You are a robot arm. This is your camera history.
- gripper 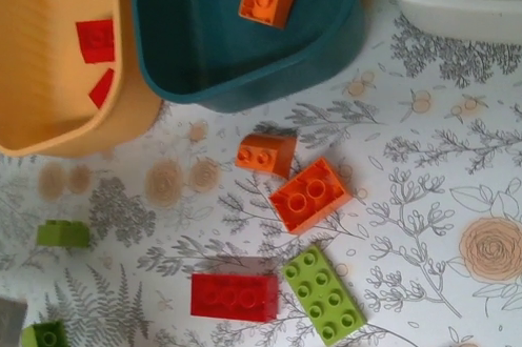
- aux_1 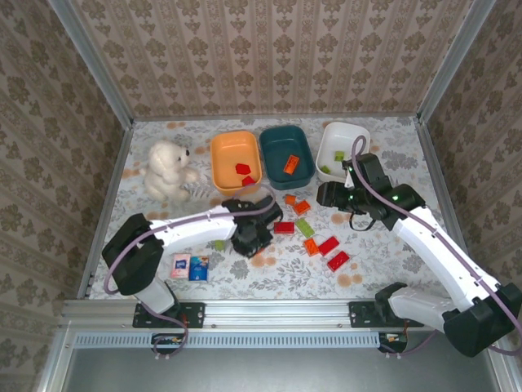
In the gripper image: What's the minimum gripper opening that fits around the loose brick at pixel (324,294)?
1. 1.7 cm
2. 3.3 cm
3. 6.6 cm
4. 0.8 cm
2
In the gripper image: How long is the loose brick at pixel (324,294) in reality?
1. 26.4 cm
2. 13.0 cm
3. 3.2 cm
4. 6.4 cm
4
